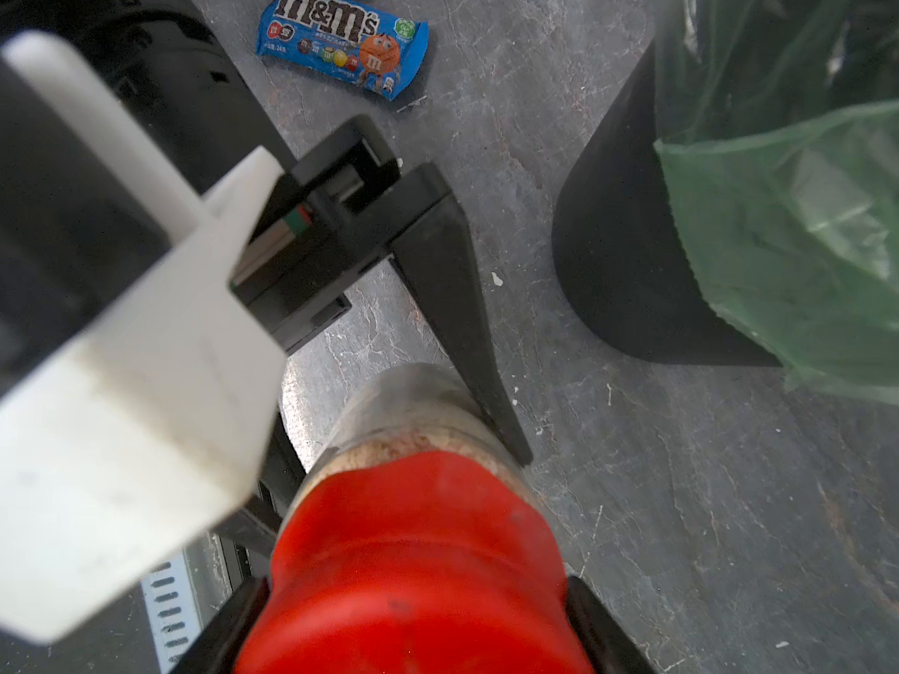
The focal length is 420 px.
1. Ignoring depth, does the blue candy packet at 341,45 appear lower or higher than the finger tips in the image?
higher
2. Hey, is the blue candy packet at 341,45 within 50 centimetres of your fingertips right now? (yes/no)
yes
